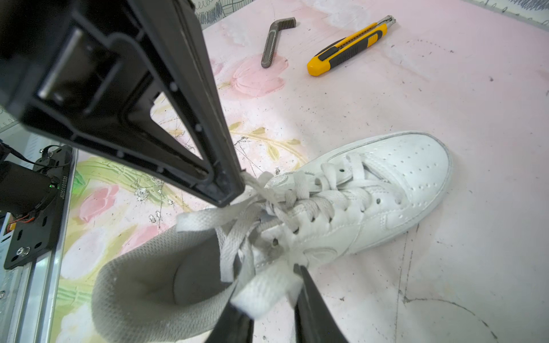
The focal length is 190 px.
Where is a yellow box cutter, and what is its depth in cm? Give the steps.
Location: (347, 47)
Edge pixels: (307, 69), (395, 20)
Span in the image = sqrt((395 - 307)^2 + (69 - 20)^2) = 101 px
True span: about 15.9 cm
Depth = focal length * true span / span in the image = 190 * 15.9 / 101 = 29.9 cm
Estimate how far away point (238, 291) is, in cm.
7.9
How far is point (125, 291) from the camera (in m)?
0.118
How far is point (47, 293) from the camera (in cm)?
24.6
